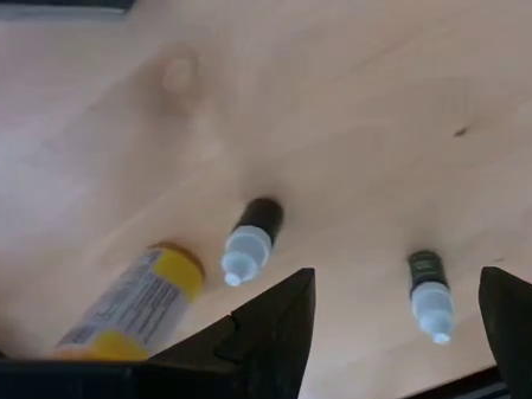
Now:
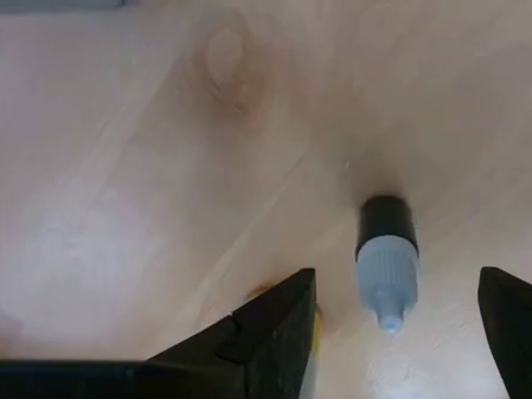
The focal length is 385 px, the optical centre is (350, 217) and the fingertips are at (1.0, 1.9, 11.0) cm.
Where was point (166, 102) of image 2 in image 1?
[126, 92]
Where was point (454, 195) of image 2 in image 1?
[316, 212]
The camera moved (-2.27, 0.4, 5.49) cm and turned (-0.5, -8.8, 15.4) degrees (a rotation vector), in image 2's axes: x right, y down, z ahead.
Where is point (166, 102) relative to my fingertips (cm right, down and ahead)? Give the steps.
In image 1: (126, 92)
Lens distortion: small
Corrected for the turn = (126, 92) rotated by (0.5, 8.8, -15.4) degrees = (175, 150)
Shift in y = 150 - 102 = 48 px
Pixels from centre = 150 - 217 = -67 px
Depth = (focal length · move down - pixels from centre · move ahead) / shift = (385 · 0.4 - (-67) · 5.49) / 48 = (154 - (-367.83)) / 48 = 521.83 / 48 = 10.9 cm
Right of the camera = (x - centre x) · depth / focal length = (166 - 350) · 10.9 / 385 = -5.2 cm
Down from the camera = (y - centre y) · depth / focal length = (102 - 217) · 10.9 / 385 = -3.3 cm
Offset = (right, down, depth) - fingertips = (-5.2, -3.3, 10.9) - (1.0, 1.9, 11.0) = (-6.2, -5.2, -0.1) cm
Between the fingers? no
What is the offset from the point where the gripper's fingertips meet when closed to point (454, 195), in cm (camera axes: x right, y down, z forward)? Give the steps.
In image 1: (316, 212)
Lens distortion: small
Corrected for the turn = (316, 212) rotated by (0.5, 8.8, -15.4) degrees = (374, 210)
Shift in x = 374 - 454 = -80 px
Pixels from centre = 374 - 350 = 24 px
Depth = (focal length · move right - pixels from centre · move ahead) / shift = (385 · (-2.27) - 24 · 5.49) / (-80) = (-873.95 - 131.76) / (-80) = -1005.71 / (-80) = 12.6 cm
Right of the camera = (x - centre x) · depth / focal length = (454 - 350) · 12.6 / 385 = 3.4 cm
Down from the camera = (y - centre y) · depth / focal length = (195 - 217) · 12.6 / 385 = -0.7 cm
Offset = (right, down, depth) - fingertips = (3.4, -0.7, 12.6) - (1.0, 1.9, 11.0) = (2.4, -2.6, 1.6) cm
Between the fingers? no
